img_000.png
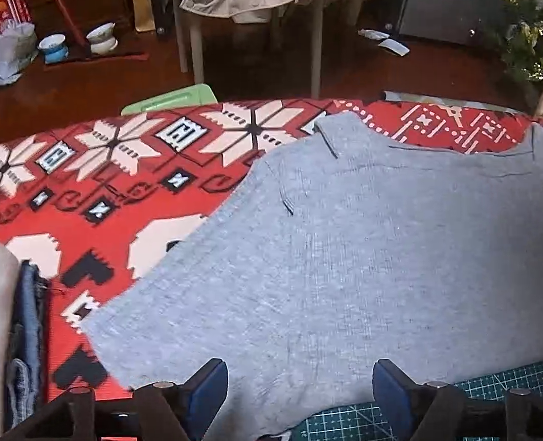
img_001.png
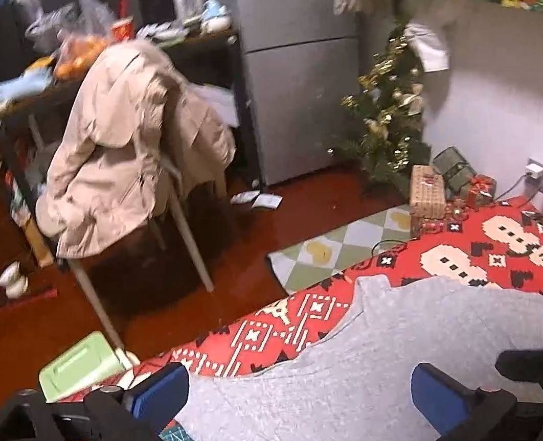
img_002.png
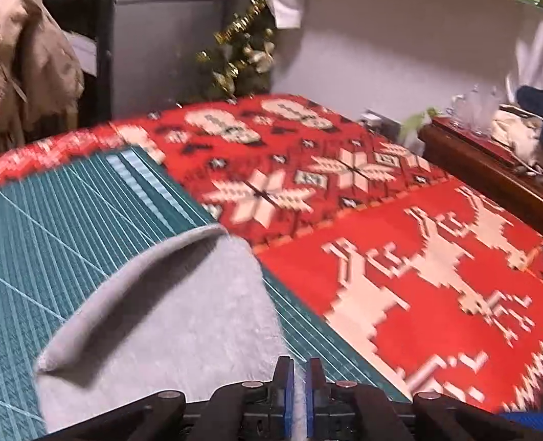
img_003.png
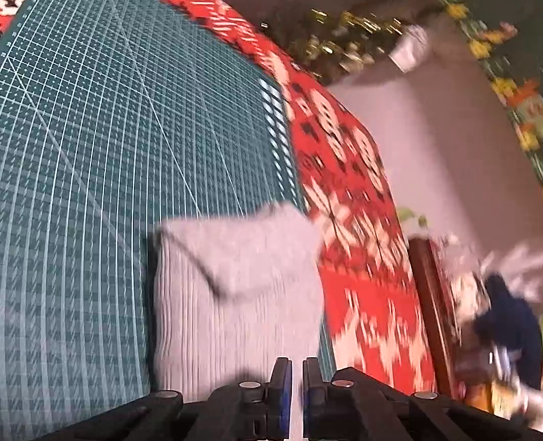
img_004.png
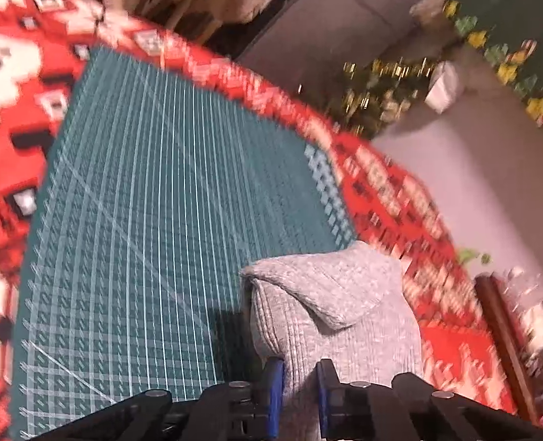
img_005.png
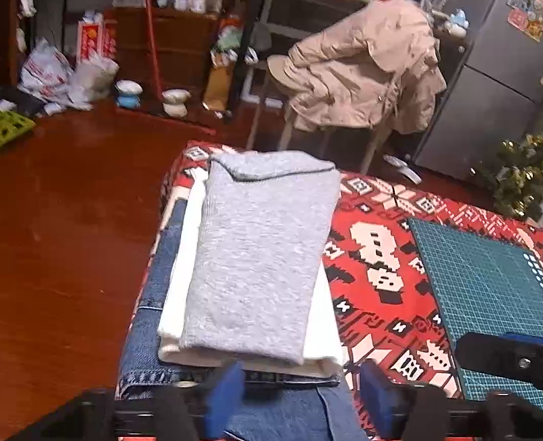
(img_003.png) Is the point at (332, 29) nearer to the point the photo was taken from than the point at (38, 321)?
no

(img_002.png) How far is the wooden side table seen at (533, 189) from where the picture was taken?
535 millimeters

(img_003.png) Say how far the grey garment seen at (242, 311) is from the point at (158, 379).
53 millimeters

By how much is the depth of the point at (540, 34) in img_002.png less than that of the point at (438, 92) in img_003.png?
648 millimeters

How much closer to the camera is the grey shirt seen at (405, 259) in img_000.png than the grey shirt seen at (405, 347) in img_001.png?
93 millimeters

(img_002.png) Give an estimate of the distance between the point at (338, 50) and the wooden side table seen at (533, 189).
922 millimeters

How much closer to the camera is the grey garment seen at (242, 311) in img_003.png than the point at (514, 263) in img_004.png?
813 millimeters

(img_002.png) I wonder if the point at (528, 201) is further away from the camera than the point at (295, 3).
no

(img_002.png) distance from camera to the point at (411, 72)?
1044 millimeters

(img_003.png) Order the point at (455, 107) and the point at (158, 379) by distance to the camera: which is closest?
the point at (158, 379)

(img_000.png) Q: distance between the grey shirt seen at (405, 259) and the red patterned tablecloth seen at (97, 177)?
258 millimeters

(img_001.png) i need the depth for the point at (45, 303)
1410 millimeters

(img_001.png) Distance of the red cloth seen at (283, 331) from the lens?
399 millimeters

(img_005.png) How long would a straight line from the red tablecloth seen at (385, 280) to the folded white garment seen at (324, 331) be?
194 millimeters

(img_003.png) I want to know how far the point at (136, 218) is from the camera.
206 millimeters

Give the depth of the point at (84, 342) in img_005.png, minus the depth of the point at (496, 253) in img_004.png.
-262 millimeters

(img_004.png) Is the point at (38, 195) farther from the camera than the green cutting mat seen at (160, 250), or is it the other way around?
the green cutting mat seen at (160, 250)

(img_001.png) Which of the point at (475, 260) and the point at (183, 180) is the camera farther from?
the point at (183, 180)

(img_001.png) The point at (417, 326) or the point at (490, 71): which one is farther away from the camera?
the point at (490, 71)

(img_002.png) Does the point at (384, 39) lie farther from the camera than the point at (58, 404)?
yes

